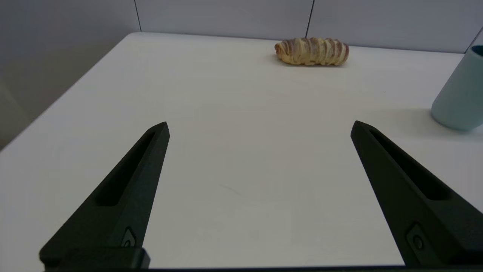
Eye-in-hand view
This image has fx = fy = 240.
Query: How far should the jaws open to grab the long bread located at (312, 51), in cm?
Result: 5.5 centimetres
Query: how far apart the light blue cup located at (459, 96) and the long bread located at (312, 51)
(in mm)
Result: 245 millimetres
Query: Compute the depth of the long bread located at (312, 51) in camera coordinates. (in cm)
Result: 47.6 centimetres
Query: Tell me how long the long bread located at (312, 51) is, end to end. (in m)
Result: 0.148 metres
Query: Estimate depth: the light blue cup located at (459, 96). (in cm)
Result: 33.7 centimetres
